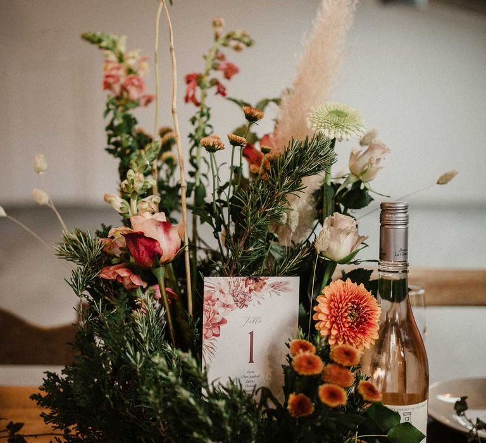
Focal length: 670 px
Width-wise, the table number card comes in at 10 centimeters.
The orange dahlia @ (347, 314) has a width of 7 centimeters.
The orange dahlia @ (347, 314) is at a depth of 67 centimeters.
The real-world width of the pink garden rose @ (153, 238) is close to 6 centimeters.
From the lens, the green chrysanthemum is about 71 centimeters away.
